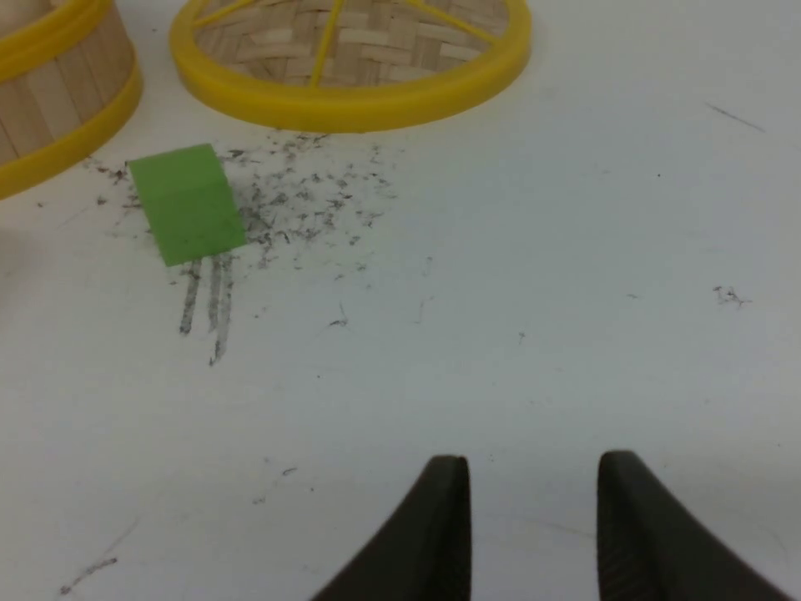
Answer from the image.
The basket located at <46, 84> lies, in relation to the cube located at <179, 176>, on the left side of it in the image.
The vertical direction in the picture that takes the basket located at <46, 84> to the cube located at <179, 176> is down.
